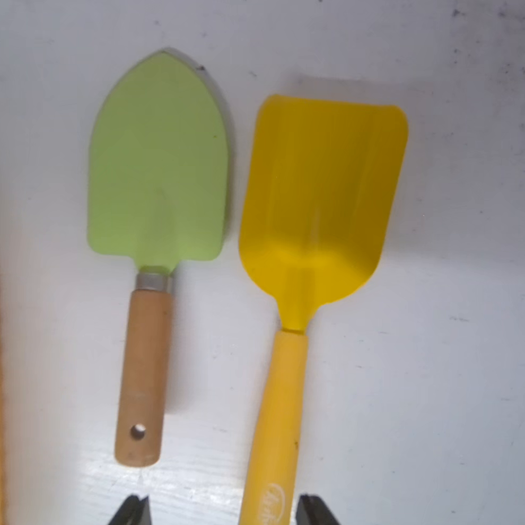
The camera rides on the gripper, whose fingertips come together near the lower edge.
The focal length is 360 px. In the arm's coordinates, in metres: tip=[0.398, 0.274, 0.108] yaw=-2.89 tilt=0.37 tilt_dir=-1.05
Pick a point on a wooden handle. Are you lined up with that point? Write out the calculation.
Wooden handle: pixel (144, 357)
Where the gripper would land: (233, 390)
Error right in the image ≈ -0.042 m
Error up in the image ≈ 0.022 m
Image right, in the arm's axes = (cos(yaw), sin(yaw)) = (cos(-2.89), sin(-2.89)) = (-0.969, -0.249)
Image up, in the arm's axes = (-sin(yaw), cos(yaw)) = (0.249, -0.969)
Move = error right × image right + error up × image up = -0.042 × (-0.969, -0.249) + 0.022 × (0.249, -0.969) = (0.046, -0.011) m
Goal = tip + move = (0.398, 0.274) + (0.046, -0.011) = (0.444, 0.263) m
Distance to move = √(0.046² + (-0.011)²) = 0.047 m
Lined up (within 0.02 m)? 0.047 ≥ 0.02, so no
